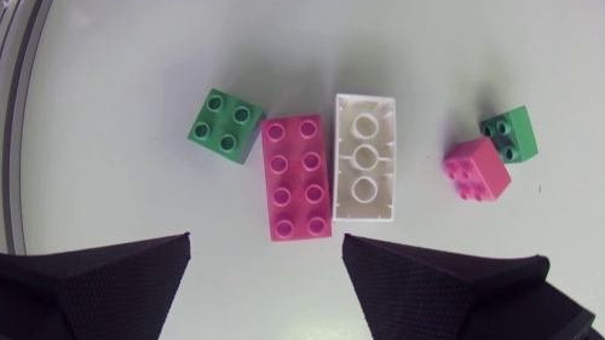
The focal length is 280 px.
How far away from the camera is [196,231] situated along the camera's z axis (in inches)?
6.08

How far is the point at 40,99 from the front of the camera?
15.8cm

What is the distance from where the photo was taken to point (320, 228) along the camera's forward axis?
135 millimetres

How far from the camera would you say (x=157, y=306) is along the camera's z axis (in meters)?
0.075

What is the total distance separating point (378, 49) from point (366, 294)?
0.141 m

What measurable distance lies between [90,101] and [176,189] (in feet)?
0.341

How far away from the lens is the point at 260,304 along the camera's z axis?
6.03 inches

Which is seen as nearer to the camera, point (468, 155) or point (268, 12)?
point (468, 155)

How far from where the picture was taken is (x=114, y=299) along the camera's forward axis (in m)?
0.050

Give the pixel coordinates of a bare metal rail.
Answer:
(15, 75)

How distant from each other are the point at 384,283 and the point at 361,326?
95 mm

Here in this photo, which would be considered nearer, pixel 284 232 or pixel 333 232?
pixel 284 232

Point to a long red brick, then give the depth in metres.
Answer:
[297, 178], 0.137 metres

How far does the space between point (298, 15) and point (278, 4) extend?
1.6 centimetres

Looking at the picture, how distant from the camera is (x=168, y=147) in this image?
15.6 centimetres

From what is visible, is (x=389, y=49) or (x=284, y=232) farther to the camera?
(x=389, y=49)

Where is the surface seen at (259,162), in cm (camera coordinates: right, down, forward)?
(-2.4, -0.4, 15.6)

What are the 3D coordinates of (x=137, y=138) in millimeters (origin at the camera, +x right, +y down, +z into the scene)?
(-107, -21, 157)

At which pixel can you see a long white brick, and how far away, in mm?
[364,157], 136 mm

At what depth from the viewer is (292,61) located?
159 millimetres
